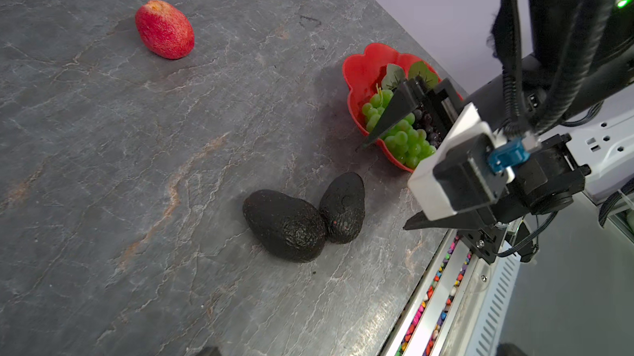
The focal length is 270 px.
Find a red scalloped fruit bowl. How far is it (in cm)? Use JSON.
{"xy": [363, 67], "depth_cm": 44.2}
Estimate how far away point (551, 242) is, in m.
0.513
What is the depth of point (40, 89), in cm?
27.6
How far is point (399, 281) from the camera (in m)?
0.348
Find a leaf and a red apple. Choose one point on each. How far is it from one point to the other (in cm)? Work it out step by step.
Leaf: pixel (388, 79), depth ≈ 47.5 cm
Red apple: pixel (165, 29), depth ≈ 31.4 cm
Difference across the image ≈ 27.7 cm
Depth difference = 47.5 - 31.4 = 16.1 cm
Straight-line distance = sqrt(difference across the image^2 + depth difference^2) = sqrt(27.7^2 + 16.1^2) = 32.0 cm
